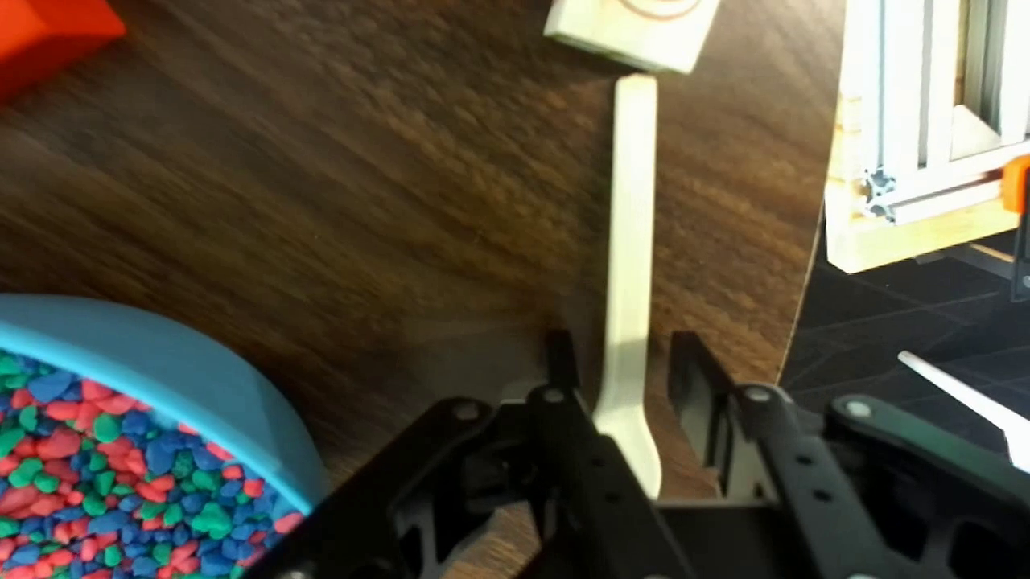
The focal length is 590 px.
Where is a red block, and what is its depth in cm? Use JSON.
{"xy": [52, 41], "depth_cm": 11.2}
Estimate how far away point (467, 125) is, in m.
0.15
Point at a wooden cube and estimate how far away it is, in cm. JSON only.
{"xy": [636, 27], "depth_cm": 11.6}
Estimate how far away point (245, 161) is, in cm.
14.7
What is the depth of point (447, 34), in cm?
14.0
